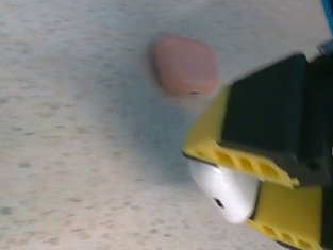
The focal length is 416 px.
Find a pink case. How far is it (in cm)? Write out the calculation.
Position in the image: (184, 66)
Endpoints: (179, 36), (187, 97)
Size in pixels = √((187 − 179)² + (97 − 36)²) = 62 px
Physical size ≈ 4.6 cm
Depth = focal length × physical size ÷ size in pixels = 416 × 4.6 ÷ 62 = 30.9 cm
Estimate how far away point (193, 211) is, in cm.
30.0
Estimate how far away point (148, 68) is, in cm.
30.7
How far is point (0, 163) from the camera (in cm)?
20.4
